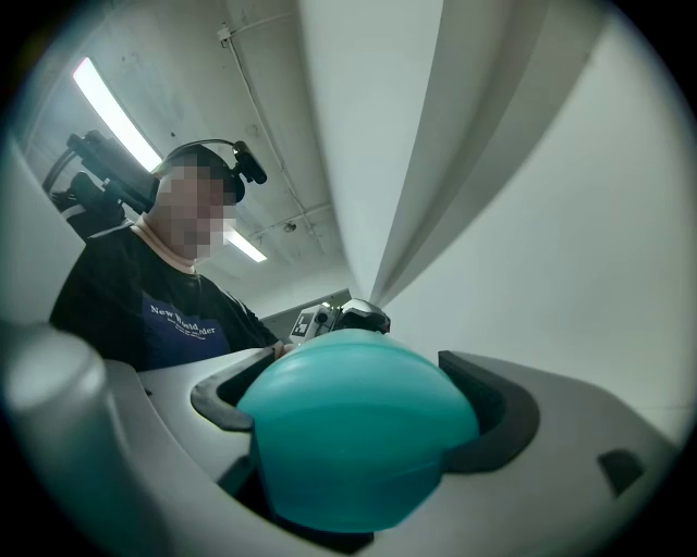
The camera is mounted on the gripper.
- how far away is pixel (413, 139) from the camera in this shot
- In camera coordinates, pixel (413, 139) has a depth of 28.2 cm.
- how far away is pixel (350, 130) from the camera in this shot
- In camera coordinates, pixel (350, 130) has a depth of 57.7 cm.
- how far away is pixel (443, 242) from the camera in this shot
- In camera coordinates, pixel (443, 242) has a depth of 57.8 cm.
- how far away is pixel (297, 268) from the camera in this shot
- In camera coordinates, pixel (297, 268) has a depth of 389.9 cm.
- how far away is pixel (276, 224) from the camera in this shot
- In camera coordinates, pixel (276, 224) has a depth of 248.4 cm.
- how far away is pixel (378, 237) from the camera in this shot
- In camera coordinates, pixel (378, 237) has a depth of 79.0 cm.
